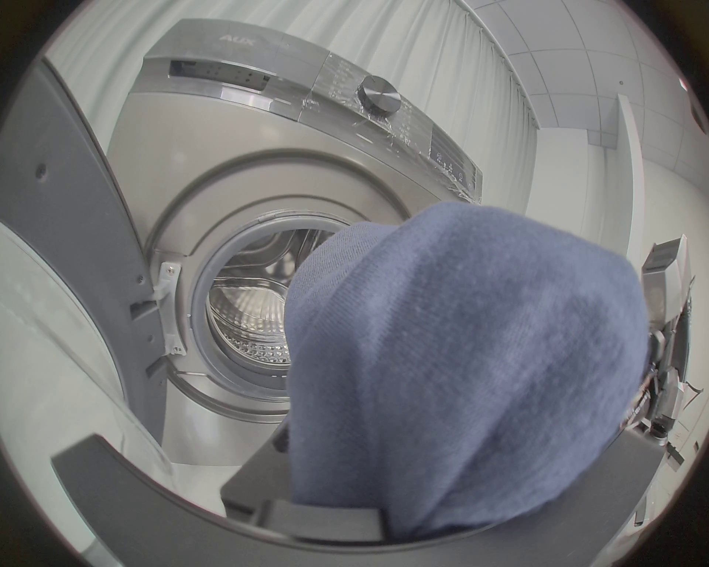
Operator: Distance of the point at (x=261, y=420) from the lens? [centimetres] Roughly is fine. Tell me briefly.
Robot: The camera sees the point at (x=261, y=420) at a depth of 30 cm.
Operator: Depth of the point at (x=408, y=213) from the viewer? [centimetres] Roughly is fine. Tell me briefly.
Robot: The point at (x=408, y=213) lies at roughly 28 cm from the camera.
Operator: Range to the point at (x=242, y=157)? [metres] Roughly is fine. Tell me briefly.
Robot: The estimated depth of the point at (x=242, y=157) from the camera is 0.16 m.
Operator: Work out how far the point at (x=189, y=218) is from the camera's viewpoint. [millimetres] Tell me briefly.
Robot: The distance between the lens and the point at (x=189, y=218) is 165 mm.
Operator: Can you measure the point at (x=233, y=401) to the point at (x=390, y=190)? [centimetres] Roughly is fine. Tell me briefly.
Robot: Measured in 3D, the distance from the point at (x=233, y=401) to the point at (x=390, y=190) is 42 cm.
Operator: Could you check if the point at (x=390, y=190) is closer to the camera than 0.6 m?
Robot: Yes.
